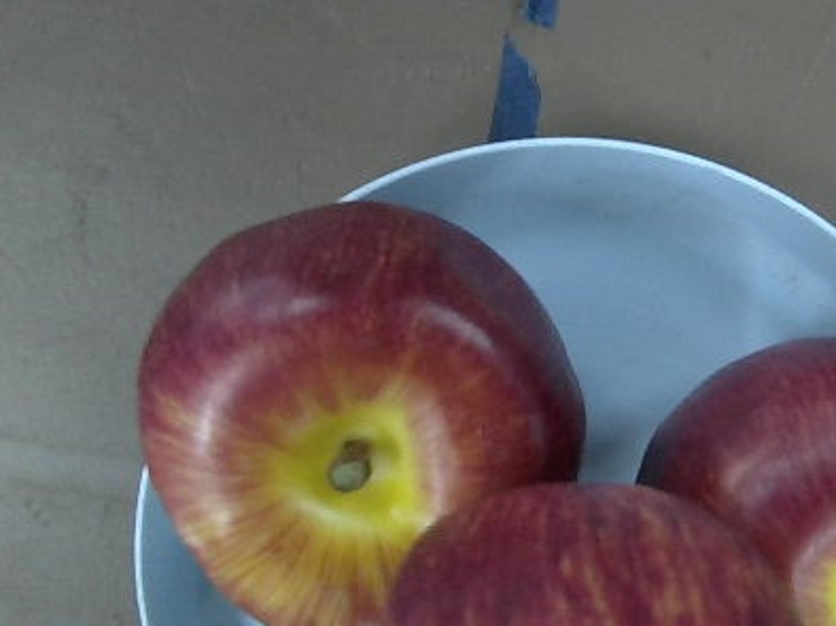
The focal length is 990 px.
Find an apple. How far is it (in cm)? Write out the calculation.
Location: (355, 372)
Opposite edges: (176, 528), (513, 270)
Apparent size = sqrt((513 - 176)**2 + (528 - 270)**2) = 424 px
Actual size ~ 7.0 cm
Distance = focal length * actual size / apparent size = 990 * 7.0 / 424 = 16.3 cm
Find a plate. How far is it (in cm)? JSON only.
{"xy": [671, 266], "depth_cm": 21.7}
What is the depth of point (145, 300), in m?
0.223
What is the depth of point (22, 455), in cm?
22.9
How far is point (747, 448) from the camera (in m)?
0.165
